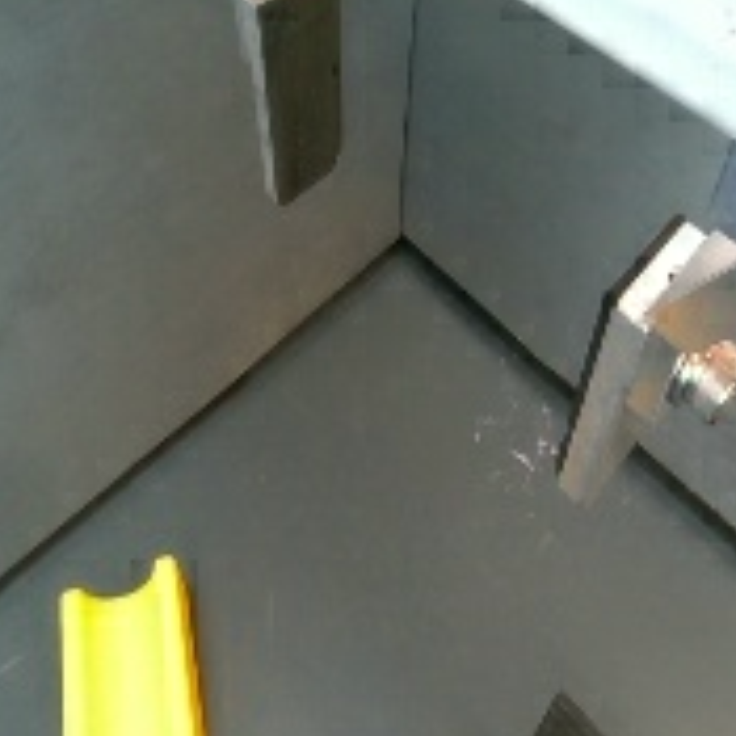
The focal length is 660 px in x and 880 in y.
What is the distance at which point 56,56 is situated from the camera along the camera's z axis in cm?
31.7

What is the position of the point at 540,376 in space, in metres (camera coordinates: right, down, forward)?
(0.097, 0.004, 0.368)

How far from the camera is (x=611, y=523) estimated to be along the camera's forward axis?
1.051ft

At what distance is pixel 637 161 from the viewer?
342 millimetres

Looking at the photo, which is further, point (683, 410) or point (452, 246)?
point (452, 246)

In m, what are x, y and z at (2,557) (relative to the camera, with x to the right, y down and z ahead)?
(-0.168, 0.066, 0.302)

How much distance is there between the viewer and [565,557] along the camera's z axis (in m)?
0.311

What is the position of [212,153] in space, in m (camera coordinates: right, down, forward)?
(-0.081, -0.084, 0.353)

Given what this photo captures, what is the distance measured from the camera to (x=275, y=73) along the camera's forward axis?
0.140 metres

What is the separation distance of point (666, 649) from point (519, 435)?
10.7 cm

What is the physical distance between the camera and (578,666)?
0.284 meters

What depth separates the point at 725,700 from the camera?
0.900 ft

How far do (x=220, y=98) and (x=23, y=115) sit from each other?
0.094 m

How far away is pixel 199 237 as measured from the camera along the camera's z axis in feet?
1.147

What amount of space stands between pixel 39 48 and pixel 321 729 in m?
0.264

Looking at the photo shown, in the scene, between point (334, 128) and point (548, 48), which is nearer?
point (334, 128)

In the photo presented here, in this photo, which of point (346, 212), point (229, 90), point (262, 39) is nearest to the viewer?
point (262, 39)

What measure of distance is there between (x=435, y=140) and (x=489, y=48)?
1.95 inches

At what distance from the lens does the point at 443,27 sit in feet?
1.332

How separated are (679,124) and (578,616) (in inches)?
7.54

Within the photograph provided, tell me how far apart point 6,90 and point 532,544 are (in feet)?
0.952

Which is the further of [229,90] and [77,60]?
[229,90]

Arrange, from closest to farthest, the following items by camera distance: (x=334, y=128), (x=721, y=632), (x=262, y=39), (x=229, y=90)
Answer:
1. (x=262, y=39)
2. (x=334, y=128)
3. (x=721, y=632)
4. (x=229, y=90)
